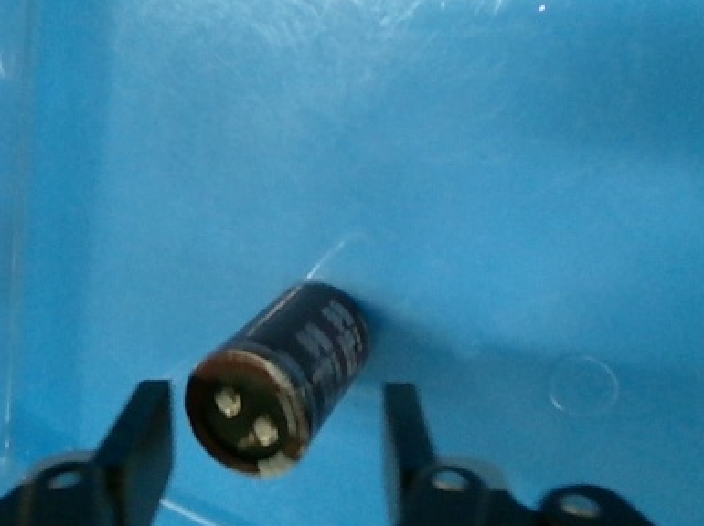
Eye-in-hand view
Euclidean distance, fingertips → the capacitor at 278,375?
3 cm
